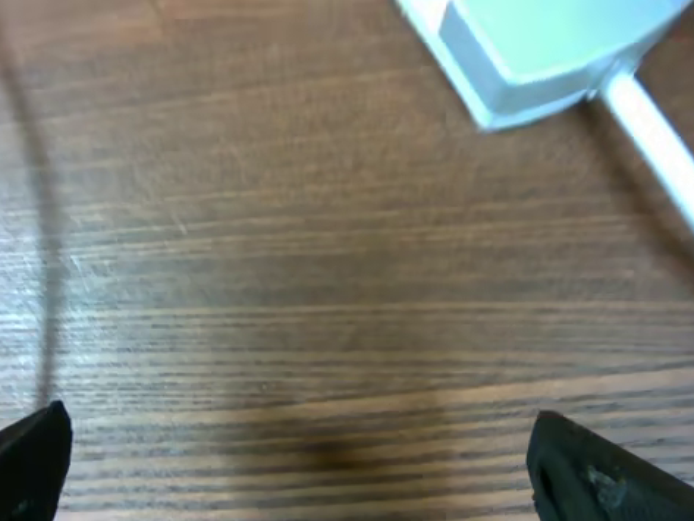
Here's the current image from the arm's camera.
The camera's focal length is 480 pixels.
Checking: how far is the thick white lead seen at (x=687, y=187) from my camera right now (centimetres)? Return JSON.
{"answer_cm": 12.4}

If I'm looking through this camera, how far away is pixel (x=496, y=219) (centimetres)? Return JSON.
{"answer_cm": 13.4}

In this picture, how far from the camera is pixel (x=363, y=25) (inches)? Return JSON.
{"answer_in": 5.8}

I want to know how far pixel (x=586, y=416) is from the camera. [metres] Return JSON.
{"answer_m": 0.124}

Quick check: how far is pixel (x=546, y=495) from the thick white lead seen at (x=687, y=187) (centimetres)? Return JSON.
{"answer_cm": 8.3}

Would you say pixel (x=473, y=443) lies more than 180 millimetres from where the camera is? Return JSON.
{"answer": false}

